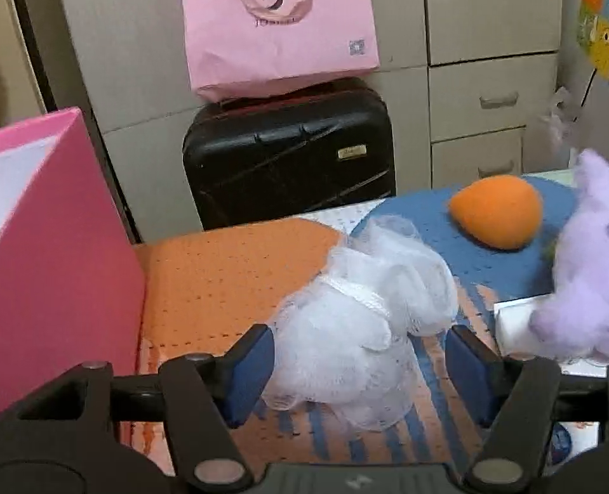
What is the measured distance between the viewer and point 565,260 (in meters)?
0.155

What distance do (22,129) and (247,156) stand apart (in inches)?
21.80

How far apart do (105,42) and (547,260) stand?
86.2cm

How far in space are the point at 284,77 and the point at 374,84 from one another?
27.1 centimetres

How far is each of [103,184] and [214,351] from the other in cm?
10.0

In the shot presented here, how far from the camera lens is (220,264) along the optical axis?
0.275 metres

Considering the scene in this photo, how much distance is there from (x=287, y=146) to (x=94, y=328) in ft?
1.950

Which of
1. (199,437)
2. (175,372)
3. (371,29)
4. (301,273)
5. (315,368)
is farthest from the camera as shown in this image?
(371,29)

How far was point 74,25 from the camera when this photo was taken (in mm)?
763

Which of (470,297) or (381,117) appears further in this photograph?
(381,117)

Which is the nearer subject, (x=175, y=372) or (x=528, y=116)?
(x=175, y=372)

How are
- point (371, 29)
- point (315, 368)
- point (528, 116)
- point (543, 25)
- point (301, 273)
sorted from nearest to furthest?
point (315, 368) < point (301, 273) < point (371, 29) < point (543, 25) < point (528, 116)

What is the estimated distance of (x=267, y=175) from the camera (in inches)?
30.18

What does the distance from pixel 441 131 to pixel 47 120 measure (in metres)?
0.955

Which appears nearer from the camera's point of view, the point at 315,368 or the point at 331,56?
the point at 315,368

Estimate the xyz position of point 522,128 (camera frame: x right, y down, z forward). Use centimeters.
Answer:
(52.8, -28.9, 104.6)

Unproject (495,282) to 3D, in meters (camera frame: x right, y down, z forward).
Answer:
(0.097, 0.019, 0.229)

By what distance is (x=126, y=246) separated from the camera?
9.78 inches

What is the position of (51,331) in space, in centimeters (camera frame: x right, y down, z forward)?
(-8.8, 3.0, 14.5)

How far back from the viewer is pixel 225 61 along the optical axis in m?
0.725

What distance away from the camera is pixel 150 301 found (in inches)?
10.13

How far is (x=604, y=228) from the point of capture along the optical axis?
155mm

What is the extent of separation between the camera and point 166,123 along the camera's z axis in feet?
3.003
